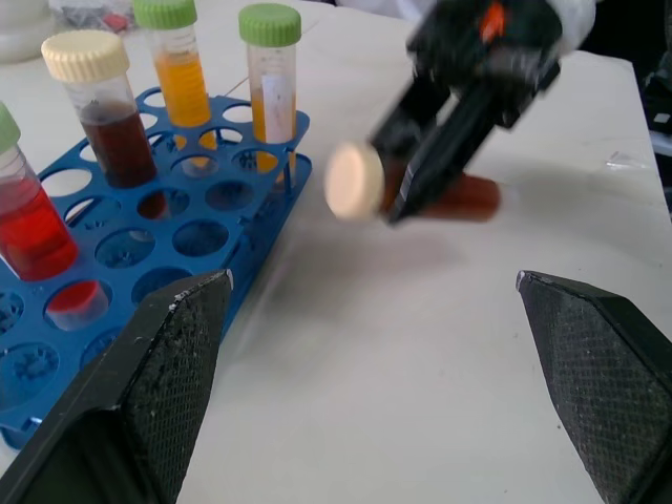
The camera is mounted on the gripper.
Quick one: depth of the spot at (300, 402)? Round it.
8 inches.

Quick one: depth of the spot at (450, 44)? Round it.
7 inches.

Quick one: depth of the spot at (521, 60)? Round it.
7 inches.

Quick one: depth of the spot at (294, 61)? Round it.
10 inches.

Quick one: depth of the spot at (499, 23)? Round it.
7 inches.

